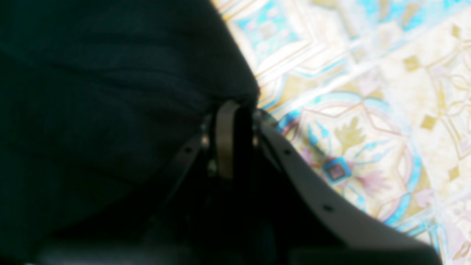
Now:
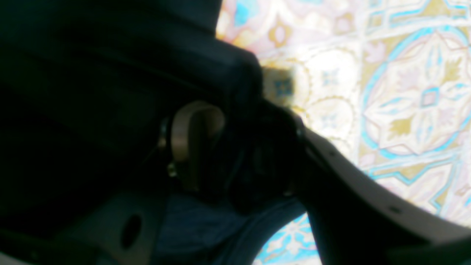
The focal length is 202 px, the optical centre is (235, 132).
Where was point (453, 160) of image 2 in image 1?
[420, 225]
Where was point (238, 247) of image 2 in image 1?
out of view
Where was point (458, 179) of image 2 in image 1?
[446, 247]
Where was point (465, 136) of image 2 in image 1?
[414, 196]
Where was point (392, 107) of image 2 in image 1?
hidden
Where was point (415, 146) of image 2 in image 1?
hidden
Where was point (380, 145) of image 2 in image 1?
hidden
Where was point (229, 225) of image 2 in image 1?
out of view
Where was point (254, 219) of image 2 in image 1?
out of view
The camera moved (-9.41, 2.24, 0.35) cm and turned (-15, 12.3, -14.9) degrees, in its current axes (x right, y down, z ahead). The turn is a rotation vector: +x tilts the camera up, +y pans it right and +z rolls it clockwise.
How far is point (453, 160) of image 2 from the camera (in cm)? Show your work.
Same point in image 1: (420, 225)
Lens distortion: too large to triangulate
Depth ≈ 14.6 cm
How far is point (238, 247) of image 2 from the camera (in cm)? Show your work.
Same point in image 1: out of view, so can't triangulate
Depth ≈ 14.9 cm
